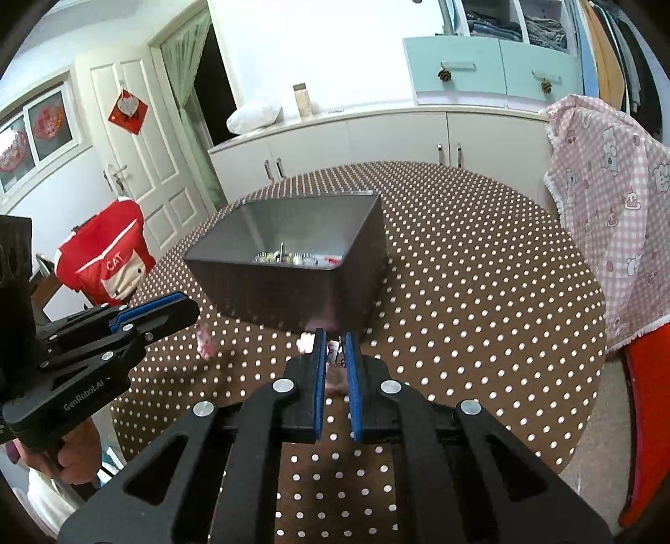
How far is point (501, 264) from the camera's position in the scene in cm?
19.0

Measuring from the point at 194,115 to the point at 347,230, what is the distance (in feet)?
8.54

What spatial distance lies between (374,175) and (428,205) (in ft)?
0.48

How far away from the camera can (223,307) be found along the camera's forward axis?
207 mm

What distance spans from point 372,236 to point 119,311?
18.2cm

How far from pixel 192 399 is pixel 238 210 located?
177mm

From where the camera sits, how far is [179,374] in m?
0.17

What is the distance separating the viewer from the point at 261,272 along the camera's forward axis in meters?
0.15

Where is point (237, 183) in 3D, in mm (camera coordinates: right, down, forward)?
(-503, -461, 1220)

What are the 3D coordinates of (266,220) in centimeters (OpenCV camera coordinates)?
(-6.6, -5.1, 24.6)

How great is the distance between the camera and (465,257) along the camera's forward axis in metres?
0.21

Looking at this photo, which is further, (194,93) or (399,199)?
(194,93)

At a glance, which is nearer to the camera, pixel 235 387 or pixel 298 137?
pixel 235 387

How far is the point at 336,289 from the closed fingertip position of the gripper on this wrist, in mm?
28

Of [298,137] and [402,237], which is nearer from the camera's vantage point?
[402,237]

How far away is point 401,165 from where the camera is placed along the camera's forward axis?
1.371 ft

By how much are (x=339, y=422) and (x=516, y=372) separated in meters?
0.11

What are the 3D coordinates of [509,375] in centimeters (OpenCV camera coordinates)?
(10.6, 6.3, 12.1)

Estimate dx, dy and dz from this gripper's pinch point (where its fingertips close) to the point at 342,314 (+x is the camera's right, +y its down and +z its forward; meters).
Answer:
(0.004, -0.012, 0.021)

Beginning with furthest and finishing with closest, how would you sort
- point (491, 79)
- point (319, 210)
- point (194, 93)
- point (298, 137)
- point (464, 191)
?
point (194, 93) > point (298, 137) > point (491, 79) > point (464, 191) > point (319, 210)

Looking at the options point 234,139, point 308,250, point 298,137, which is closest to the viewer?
point 308,250

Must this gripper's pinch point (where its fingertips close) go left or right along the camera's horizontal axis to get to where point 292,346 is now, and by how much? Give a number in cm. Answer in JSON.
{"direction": "left", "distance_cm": 3.1}

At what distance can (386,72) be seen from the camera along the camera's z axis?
1.00 meters

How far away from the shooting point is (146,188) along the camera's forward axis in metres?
1.47

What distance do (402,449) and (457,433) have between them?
21 millimetres

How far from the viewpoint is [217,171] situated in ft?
3.97

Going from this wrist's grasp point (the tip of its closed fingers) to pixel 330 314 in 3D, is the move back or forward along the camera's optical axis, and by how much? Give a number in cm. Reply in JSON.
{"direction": "forward", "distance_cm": 2.5}
